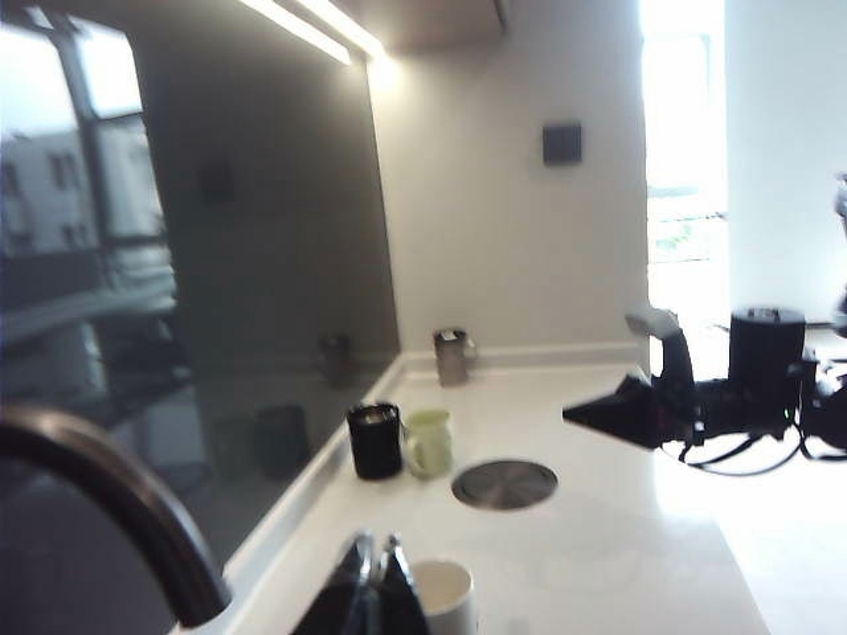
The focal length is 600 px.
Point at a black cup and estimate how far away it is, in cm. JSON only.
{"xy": [373, 441], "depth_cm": 99.4}
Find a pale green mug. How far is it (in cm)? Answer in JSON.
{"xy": [426, 441], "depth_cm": 96.8}
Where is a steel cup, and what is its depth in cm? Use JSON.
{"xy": [450, 355], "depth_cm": 140.7}
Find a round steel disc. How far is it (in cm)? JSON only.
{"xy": [503, 486], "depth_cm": 93.6}
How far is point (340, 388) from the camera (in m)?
1.125
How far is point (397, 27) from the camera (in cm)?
119.8
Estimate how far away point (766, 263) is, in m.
3.535
